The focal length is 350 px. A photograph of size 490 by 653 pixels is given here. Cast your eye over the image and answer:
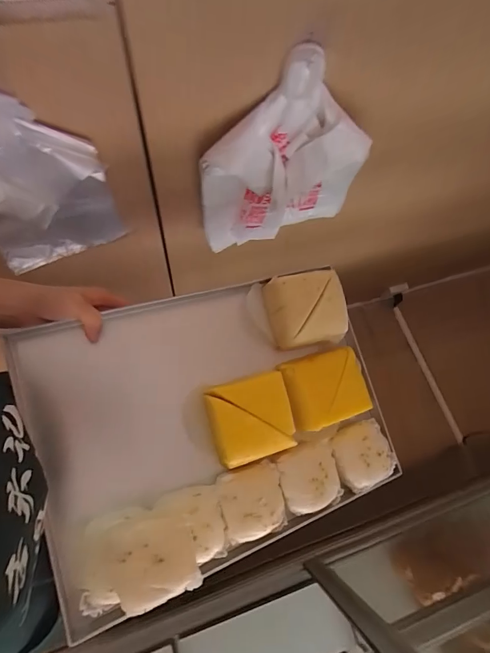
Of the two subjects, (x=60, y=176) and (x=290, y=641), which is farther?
(x=290, y=641)

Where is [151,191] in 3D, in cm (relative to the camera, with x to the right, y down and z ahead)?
(-15.4, -22.2, 58.4)

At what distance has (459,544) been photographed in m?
0.785

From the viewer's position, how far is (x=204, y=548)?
406 mm

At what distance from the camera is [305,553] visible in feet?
2.773

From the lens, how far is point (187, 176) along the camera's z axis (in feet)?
1.805

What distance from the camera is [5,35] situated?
1.049 ft

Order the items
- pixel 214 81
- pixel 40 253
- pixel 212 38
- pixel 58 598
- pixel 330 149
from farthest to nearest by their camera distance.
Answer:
pixel 40 253
pixel 330 149
pixel 214 81
pixel 58 598
pixel 212 38

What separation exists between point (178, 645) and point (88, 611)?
51.0 centimetres

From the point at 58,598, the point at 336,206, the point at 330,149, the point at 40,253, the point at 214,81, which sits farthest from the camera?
the point at 336,206

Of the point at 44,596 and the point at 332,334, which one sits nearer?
the point at 44,596

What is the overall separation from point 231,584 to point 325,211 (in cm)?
84.8

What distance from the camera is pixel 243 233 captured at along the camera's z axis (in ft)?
2.172

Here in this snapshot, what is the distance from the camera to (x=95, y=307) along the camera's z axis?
44.0 centimetres

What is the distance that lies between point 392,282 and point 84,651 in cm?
151.6

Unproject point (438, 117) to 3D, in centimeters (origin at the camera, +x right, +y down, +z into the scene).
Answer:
(36.0, -38.8, 65.9)

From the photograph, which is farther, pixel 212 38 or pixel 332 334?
pixel 332 334

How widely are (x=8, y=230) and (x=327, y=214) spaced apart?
548mm

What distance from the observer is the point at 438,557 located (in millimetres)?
779

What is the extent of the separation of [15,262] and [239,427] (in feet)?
1.386

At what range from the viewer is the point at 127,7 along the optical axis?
0.299 metres

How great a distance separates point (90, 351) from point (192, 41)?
40.8 centimetres

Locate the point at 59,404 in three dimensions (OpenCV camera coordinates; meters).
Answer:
(-0.287, 0.122, 0.550)
